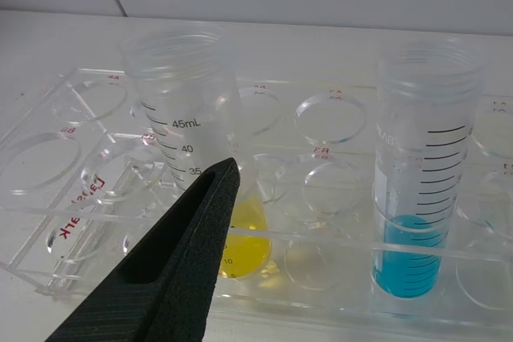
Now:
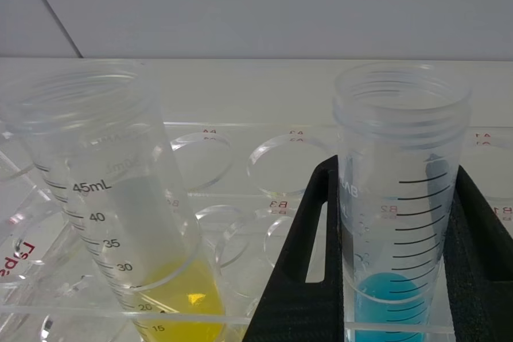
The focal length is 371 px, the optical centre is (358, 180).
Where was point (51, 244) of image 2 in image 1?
[116, 182]
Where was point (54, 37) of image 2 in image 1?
out of view
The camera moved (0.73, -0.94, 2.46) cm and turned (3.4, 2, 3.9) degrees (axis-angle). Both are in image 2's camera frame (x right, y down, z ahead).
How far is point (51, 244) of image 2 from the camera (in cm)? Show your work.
Match in image 1: (116, 182)
Lens distortion: small
With the camera's turn undone = (116, 182) rotated by (-3.4, -2, -3.9) degrees = (98, 222)
Parallax in x = 98 - 51 = 47 px
Pixels from centre = 98 - 358 = -260 px
Depth = (focal length * move right - pixels from centre * move ahead) / parallax = (371 * 0.73 - (-260) * 2.46) / 47 = (270.83 - (-639.6)) / 47 = 910.43 / 47 = 19.4 cm
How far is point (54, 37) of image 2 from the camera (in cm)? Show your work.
Match in image 1: out of view, so can't triangulate
Depth by eye ≈ 31.8 cm
